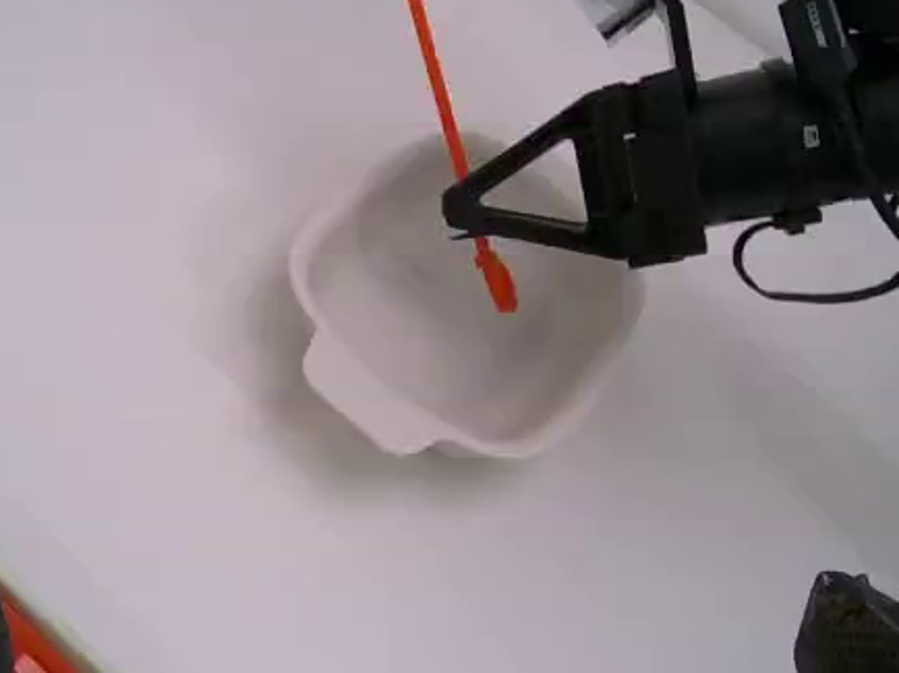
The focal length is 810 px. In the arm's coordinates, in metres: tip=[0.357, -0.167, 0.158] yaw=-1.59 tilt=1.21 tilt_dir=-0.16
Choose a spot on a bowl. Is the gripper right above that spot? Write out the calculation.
Bowl: at (409, 404)
Where the gripper would land: below the image
Error right in the image ≈ 0.057 m
Error up in the image ≈ 0.148 m
Image right, in the arm's axes = (cos(yaw), sin(yaw)) = (cos(-1.59), sin(-1.59)) = (-0.019, -1.000)
Image up, in the arm's axes = (-sin(yaw), cos(yaw)) = (1.000, -0.019)
Move = error right × image right + error up × image up = 0.057 × (-0.019, -1.000) + 0.148 × (1.000, -0.019) = (0.147, -0.060) m
New position = tip + move = (0.357, -0.167) + (0.147, -0.060) = (0.504, -0.227) m
Distance to move = √(0.147² + (-0.060)²) = 0.159 m
Lined up (within 0.02 m)? 0.159 ≥ 0.02, so no
